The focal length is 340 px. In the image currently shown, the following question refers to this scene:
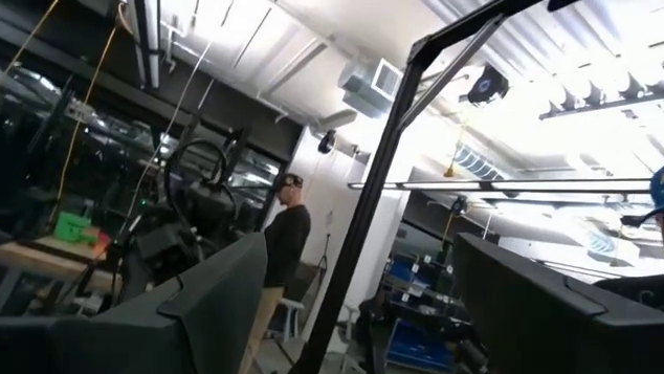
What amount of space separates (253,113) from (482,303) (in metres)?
5.122

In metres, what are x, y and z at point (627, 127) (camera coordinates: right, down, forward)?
(1.826, -0.368, 2.067)

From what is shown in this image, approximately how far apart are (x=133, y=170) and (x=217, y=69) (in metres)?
1.693

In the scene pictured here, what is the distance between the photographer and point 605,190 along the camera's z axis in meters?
2.157

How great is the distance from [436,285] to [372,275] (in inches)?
37.90

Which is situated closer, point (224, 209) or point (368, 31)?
point (224, 209)

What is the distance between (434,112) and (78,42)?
427.4cm

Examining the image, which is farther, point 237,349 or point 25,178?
point 25,178

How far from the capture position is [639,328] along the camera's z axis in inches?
1.94

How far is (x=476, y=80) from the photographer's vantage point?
9.555 feet

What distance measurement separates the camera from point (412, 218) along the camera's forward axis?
5195 millimetres

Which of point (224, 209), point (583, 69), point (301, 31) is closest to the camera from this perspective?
point (224, 209)

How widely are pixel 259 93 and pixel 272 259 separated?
9.911 ft

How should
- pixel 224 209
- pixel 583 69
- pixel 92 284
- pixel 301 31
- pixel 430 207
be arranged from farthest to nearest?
pixel 430 207, pixel 301 31, pixel 583 69, pixel 92 284, pixel 224 209

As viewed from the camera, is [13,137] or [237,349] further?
[13,137]

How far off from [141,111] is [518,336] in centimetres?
503.3

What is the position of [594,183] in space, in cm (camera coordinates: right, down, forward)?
(172.9, -2.1, 220.5)

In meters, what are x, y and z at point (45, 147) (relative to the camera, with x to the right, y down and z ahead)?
(-3.324, -0.462, 3.914)

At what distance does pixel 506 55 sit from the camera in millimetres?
1847

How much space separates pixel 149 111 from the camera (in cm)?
437.5

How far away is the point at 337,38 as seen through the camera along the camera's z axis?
305.5 centimetres

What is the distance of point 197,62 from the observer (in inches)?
177.13

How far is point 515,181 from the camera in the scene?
2.756m
